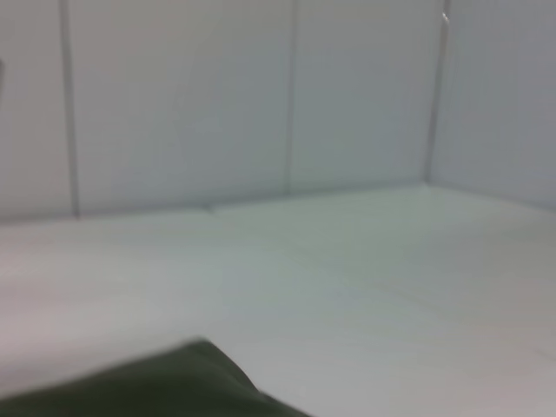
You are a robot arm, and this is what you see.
> camera to the shirt near (x=165, y=386) distance pls
Report lengths in m.
Approximately 0.333 m.
> Which is further into the scene, pixel (x=380, y=71) or pixel (x=175, y=33)?
Pixel (x=380, y=71) is further.
> Camera distance of pixel (x=236, y=353) (m)?
0.394 m from the camera.
